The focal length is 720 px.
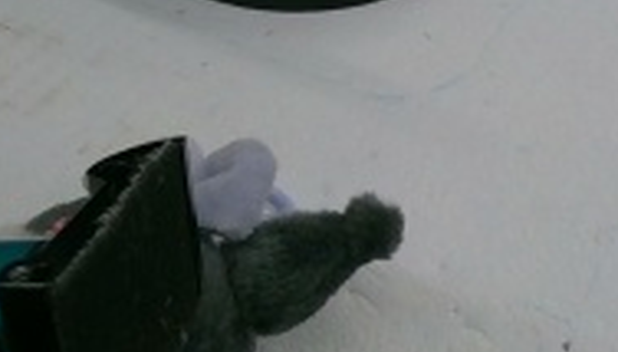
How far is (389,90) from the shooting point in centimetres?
25.6

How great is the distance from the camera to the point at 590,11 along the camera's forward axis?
28.7cm

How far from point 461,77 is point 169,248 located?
0.600 ft

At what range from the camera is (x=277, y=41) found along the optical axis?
278 millimetres

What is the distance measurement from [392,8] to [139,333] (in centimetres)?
22.7

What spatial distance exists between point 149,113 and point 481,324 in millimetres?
133

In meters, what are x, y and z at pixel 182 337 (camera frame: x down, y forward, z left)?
(0.023, 0.102, 0.017)

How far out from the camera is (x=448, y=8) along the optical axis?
29.0 cm

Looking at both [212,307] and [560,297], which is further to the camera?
[560,297]

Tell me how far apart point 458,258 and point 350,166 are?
4.9cm

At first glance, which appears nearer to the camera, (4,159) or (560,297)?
(560,297)

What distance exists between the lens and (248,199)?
0.156m

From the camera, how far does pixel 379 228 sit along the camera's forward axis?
0.153 m

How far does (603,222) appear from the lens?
0.212 m

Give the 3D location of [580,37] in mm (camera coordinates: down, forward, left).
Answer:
(-54, 274, -107)

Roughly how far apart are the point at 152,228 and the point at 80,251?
1.8cm

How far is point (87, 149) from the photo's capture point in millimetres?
240

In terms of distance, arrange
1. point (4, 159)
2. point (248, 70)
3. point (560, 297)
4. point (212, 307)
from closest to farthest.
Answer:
point (212, 307) < point (560, 297) < point (4, 159) < point (248, 70)

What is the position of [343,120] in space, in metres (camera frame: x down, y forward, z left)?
(-0.019, 0.246, -0.013)

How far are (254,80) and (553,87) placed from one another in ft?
0.355

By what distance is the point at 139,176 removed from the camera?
9.4cm

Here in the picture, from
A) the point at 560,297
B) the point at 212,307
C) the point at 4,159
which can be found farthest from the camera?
the point at 4,159

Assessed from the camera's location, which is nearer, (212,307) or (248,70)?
(212,307)
